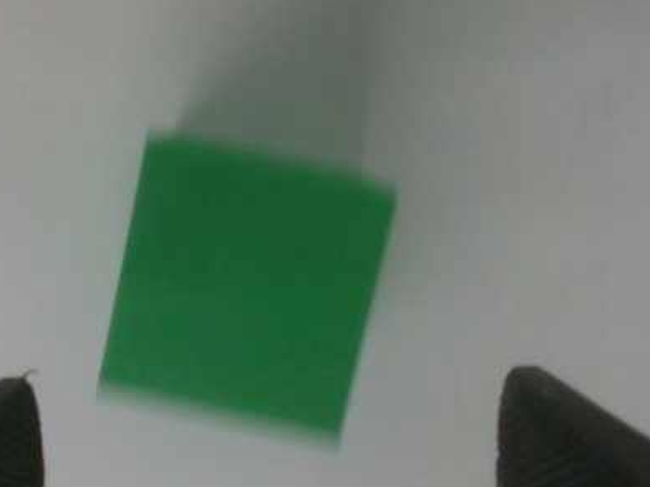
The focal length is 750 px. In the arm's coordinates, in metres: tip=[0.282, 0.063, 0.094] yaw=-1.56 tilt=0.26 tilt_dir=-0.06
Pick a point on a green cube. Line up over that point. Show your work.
Green cube: pixel (259, 232)
Spot straight below the gripper: (265, 368)
Gap right in the image ≈ 0.000 m
Gap up in the image ≈ 0.027 m
Image right, in the arm's axes = (cos(yaw), sin(yaw)) = (cos(-1.56), sin(-1.56)) = (0.011, -1.000)
Image up, in the arm's axes = (-sin(yaw), cos(yaw)) = (1.000, 0.011)
Move = gap right · image right + gap up · image up = 0.000 · (0.011, -1.000) + 0.027 · (1.000, 0.011) = (0.027, 0.000) m
Goal = tip + move = (0.282, 0.063) + (0.027, 0.000) = (0.309, 0.063) m
Distance to move = √(0.027² + 0.000²) = 0.027 m
Lined up already (within 0.02 m)? 0.027 ≥ 0.02, so no
